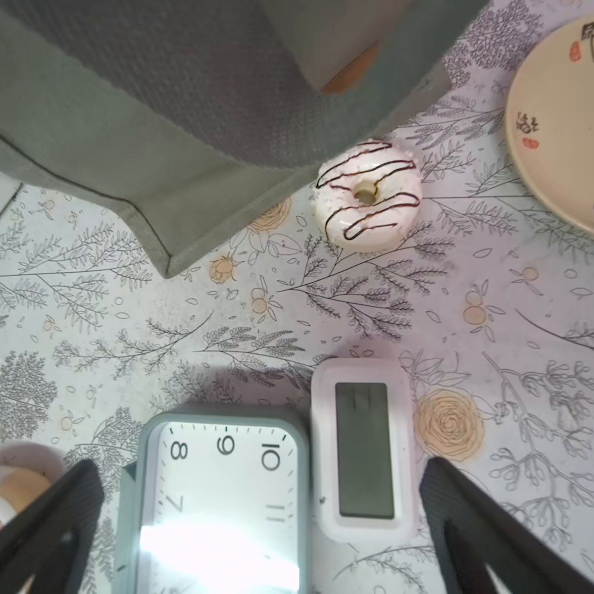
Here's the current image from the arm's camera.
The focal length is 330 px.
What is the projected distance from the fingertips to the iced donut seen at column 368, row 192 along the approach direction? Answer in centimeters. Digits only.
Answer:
15.0
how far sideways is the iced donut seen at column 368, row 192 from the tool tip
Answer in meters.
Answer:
0.065 right
